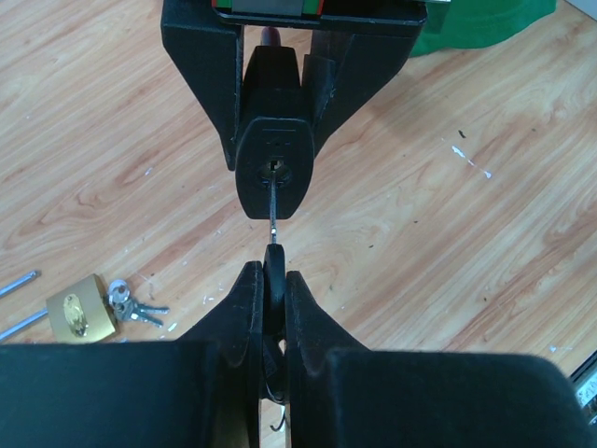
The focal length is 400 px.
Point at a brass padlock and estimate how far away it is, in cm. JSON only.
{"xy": [82, 321], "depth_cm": 32.0}
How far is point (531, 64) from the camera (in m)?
0.388
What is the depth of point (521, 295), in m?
0.308
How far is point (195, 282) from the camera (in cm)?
33.9
